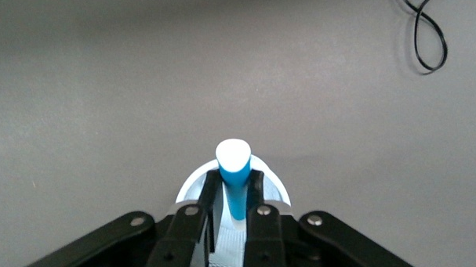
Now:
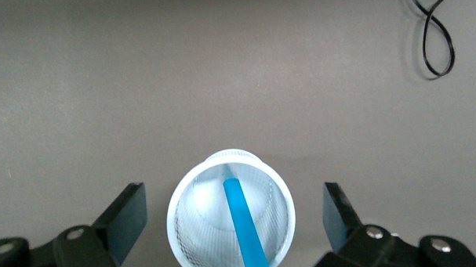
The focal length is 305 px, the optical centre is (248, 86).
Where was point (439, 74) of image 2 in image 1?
[432, 69]
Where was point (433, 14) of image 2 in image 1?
[423, 10]
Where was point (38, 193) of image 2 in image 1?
[60, 200]
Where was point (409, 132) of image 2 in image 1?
[406, 127]
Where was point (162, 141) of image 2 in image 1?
[170, 147]
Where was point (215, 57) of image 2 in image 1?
[215, 66]
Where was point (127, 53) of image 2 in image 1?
[133, 67]
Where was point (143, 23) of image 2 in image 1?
[147, 39]
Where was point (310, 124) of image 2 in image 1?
[308, 124]
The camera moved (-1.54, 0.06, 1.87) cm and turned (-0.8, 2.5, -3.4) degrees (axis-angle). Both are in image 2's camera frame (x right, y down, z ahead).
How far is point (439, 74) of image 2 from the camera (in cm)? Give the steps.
In image 1: (432, 69)
Lens distortion: small
Without the rotation = (432, 69) rotated by (0.8, -2.5, 3.4) degrees = (415, 75)
Disparity in x = 415 - 439 = -24 px
Pixels from centre = 415 - 248 = 167 px
Depth = (focal length * move right - pixels from centre * move ahead) / disparity = (305 * (-1.54) - 167 * 1.87) / (-24) = (-469.7 - 312.29) / (-24) = -781.99 / (-24) = 32.6 cm
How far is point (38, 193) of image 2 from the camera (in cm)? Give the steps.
In image 1: (60, 200)
Lens distortion: small
Without the rotation = (60, 200) rotated by (0.8, -2.5, 3.4) degrees = (36, 186)
Disparity in y = 186 - 193 = -7 px, too small to triangulate
Depth ≈ 29.1 cm
